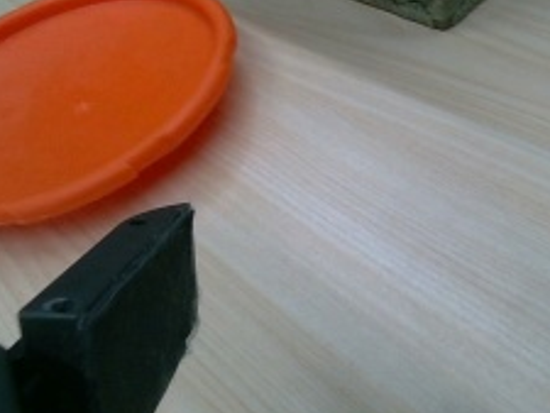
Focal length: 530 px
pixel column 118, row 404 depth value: 7.2 cm
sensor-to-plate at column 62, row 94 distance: 25.4 cm
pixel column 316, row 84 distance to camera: 22.9 cm
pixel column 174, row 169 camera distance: 21.8 cm
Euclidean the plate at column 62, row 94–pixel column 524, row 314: 21.5 cm
